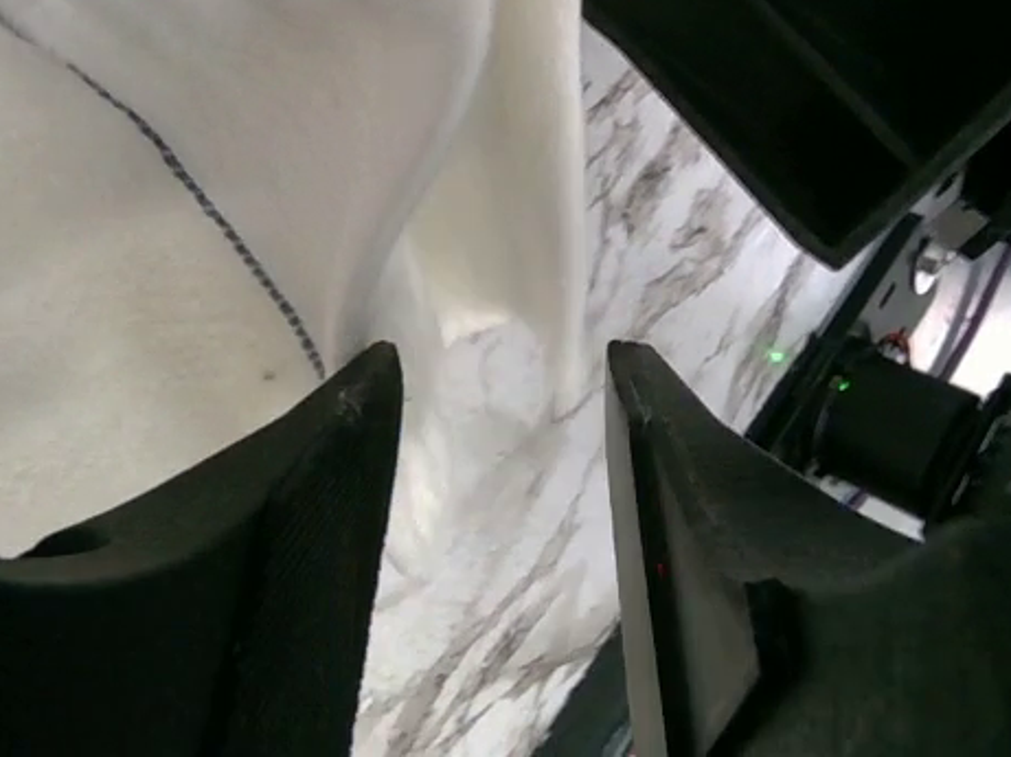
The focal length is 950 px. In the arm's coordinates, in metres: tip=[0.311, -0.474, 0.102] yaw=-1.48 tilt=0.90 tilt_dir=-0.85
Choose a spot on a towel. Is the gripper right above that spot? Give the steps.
Towel: at (97, 53)
Spot straight below the gripper: (273, 244)
Gap right in the image ≈ -0.025 m
Gap up in the image ≈ 0.041 m
Image right, in the arm's axes = (cos(yaw), sin(yaw)) = (cos(-1.48), sin(-1.48)) = (0.091, -0.996)
Image up, in the arm's axes = (-sin(yaw), cos(yaw)) = (0.996, 0.091)
Move = gap right × image right + gap up × image up = -0.025 × (0.091, -0.996) + 0.041 × (0.996, 0.091) = (0.039, 0.029) m
Goal = tip + move = (0.311, -0.474) + (0.039, 0.029) = (0.350, -0.445) m
Length of the move = √(0.039² + 0.029²) = 0.049 m
Lined up (within 0.02 m)? 0.049 ≥ 0.02, so no
